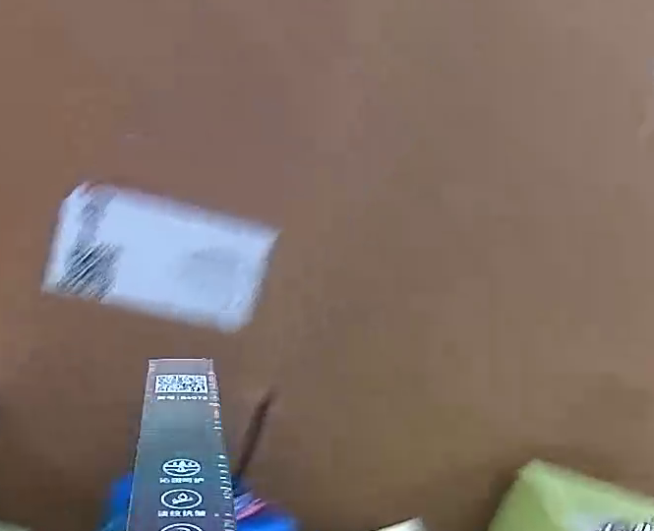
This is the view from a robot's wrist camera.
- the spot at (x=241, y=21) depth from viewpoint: 0.275m
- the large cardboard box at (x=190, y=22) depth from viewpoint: 0.269m
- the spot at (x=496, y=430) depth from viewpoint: 0.352m
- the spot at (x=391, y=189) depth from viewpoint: 0.308m
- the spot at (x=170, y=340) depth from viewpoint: 0.293m
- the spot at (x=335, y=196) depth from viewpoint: 0.301m
